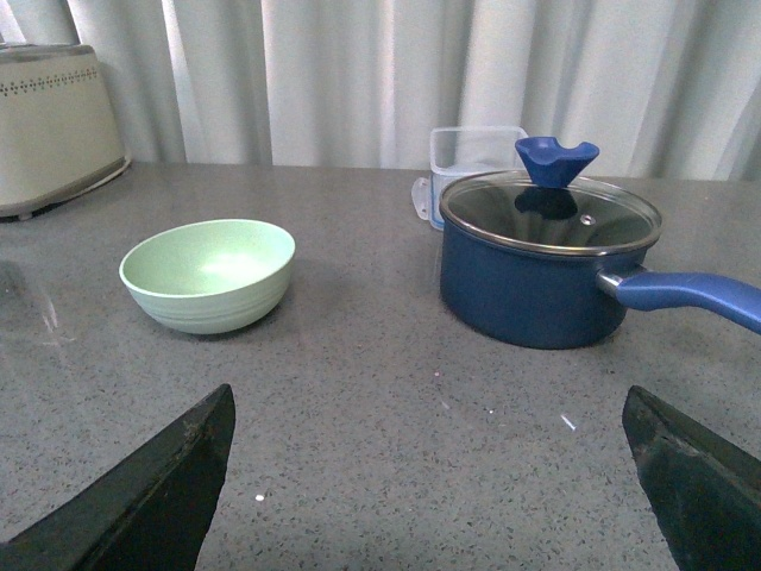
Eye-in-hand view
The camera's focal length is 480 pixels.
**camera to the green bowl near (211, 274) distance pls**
44.2 cm

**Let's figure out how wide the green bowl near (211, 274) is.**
12.5 cm

